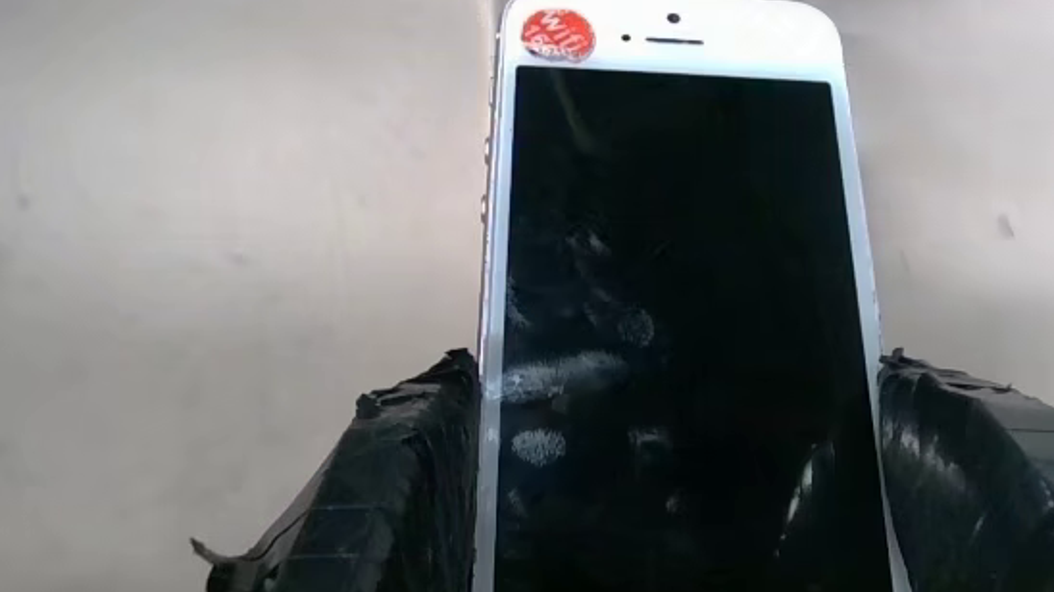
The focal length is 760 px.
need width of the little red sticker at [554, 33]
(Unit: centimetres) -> 1.1 centimetres.
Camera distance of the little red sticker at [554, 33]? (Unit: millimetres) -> 117 millimetres.
